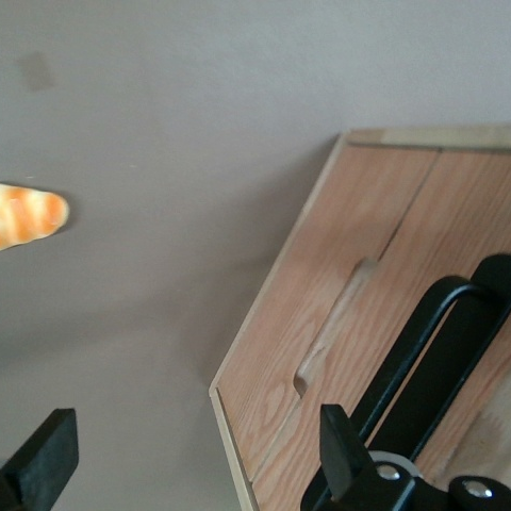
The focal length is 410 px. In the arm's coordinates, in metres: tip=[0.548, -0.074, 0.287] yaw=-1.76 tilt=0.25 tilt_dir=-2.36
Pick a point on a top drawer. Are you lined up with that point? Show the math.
Top drawer: at (414, 351)
Going straight down, the gripper lands at: (156, 232)
Gap right in the image ~ 0.114 m
Gap up in the image ~ -0.009 m
Image right, in the arm's axes = (cos(yaw), sin(yaw)) = (cos(-1.76), sin(-1.76)) = (-0.188, -0.982)
Image up, in the arm's axes = (-sin(yaw), cos(yaw)) = (0.982, -0.188)
Move = gap right * image right + gap up * image up = 0.114 * (-0.188, -0.982) + (-0.009) * (0.982, -0.188) = (-0.030, -0.110) m
Target = tip + move = (0.548, -0.074) + (-0.030, -0.110) = (0.518, -0.184) m
Length of the move = sqrt((-0.030)**2 + (-0.110)**2) = 0.114 m
Lined up (within 0.02 m)? 0.114 >= 0.02, so no
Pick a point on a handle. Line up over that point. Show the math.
Handle: at (438, 351)
Going straight down, the gripper lands at: (156, 232)
Gap right in the image ~ 0.139 m
Gap up in the image ~ -0.019 m
Image right, in the arm's axes = (cos(yaw), sin(yaw)) = (cos(-1.76), sin(-1.76)) = (-0.188, -0.982)
Image up, in the arm's axes = (-sin(yaw), cos(yaw)) = (0.982, -0.188)
Move = gap right * image right + gap up * image up = 0.139 * (-0.188, -0.982) + (-0.019) * (0.982, -0.188) = (-0.045, -0.133) m
Target = tip + move = (0.548, -0.074) + (-0.045, -0.133) = (0.503, -0.207) m
Length of the move = sqrt((-0.045)**2 + (-0.133)**2) = 0.140 m
Lined up to begin with (within 0.02 m)? 0.140 >= 0.02, so no
